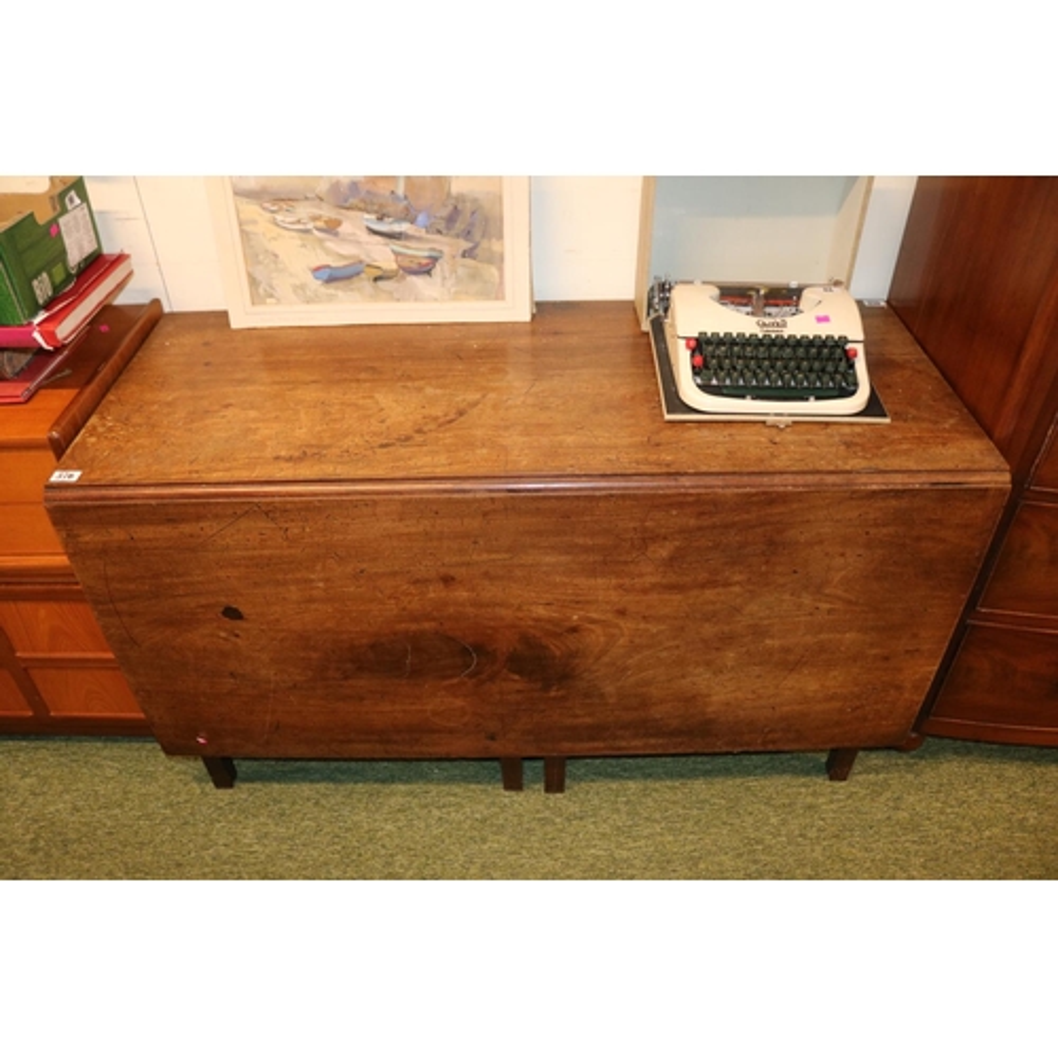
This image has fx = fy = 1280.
(1) The typewriter near (762,348), length end to end? Roughly is fine.
Solution: 1 ft.
(2) Please compute the straight-line distance between the framed painting near (373,248) and the typewriter near (762,348). Roughly is fine.
Solution: 2 ft.
(3) What distance is the framed painting near (373,248) from the camera at? Roughly is fine.
Solution: 7 ft.
